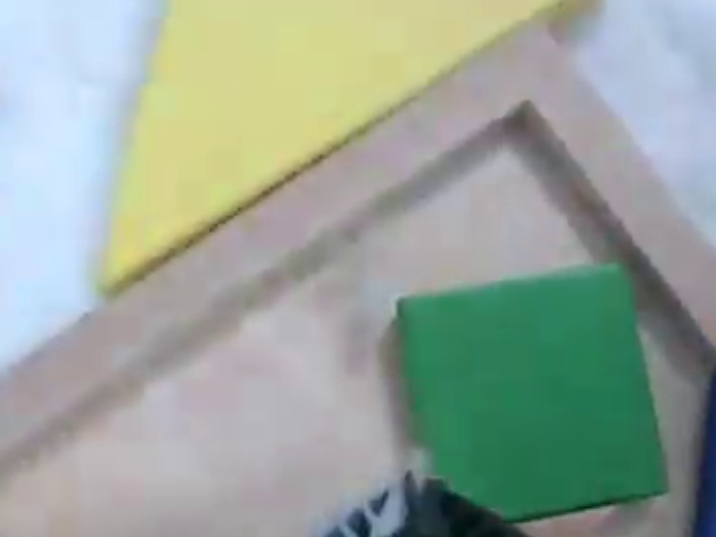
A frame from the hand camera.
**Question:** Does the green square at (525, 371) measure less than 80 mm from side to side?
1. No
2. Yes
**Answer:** 2

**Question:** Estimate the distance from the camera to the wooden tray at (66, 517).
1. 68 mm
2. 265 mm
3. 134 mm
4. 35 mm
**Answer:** 3

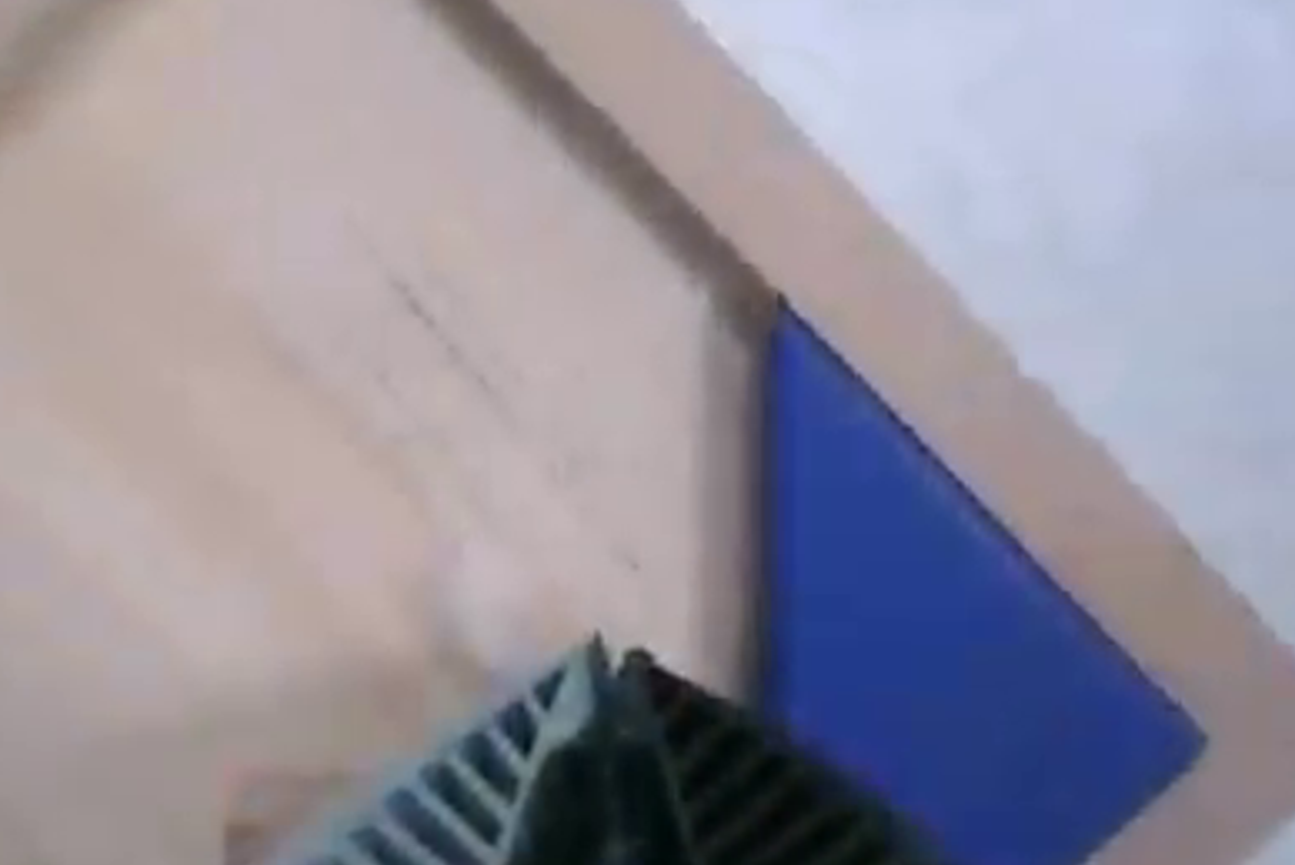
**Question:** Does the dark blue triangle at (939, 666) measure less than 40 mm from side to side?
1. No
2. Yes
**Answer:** 2

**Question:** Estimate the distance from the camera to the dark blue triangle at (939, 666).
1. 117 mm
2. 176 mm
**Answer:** 1

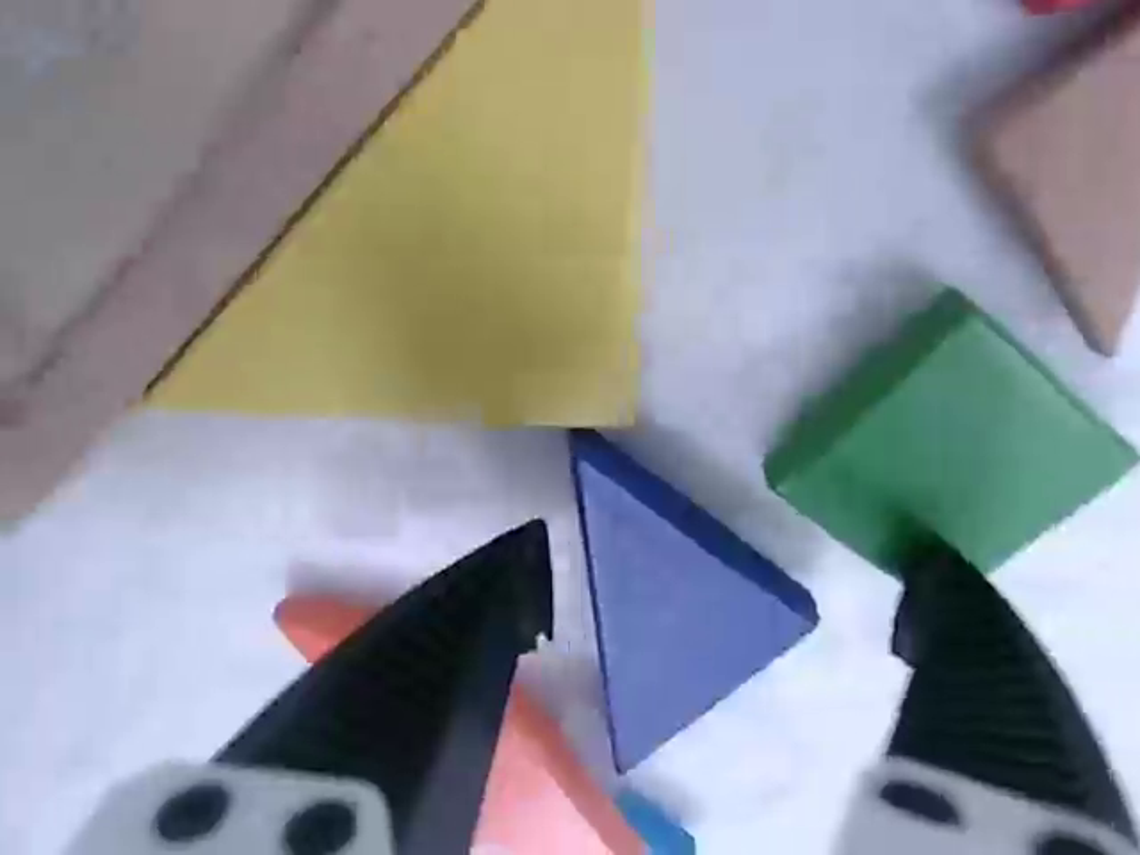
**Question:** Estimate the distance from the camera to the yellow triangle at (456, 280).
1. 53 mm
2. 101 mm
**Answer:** 2

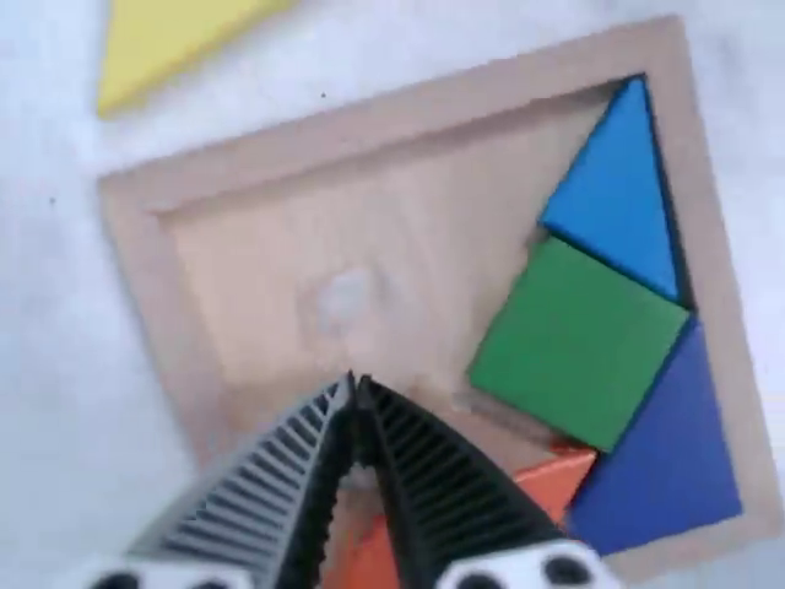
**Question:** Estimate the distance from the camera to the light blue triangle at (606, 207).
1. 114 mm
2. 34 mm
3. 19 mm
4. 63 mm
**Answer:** 1

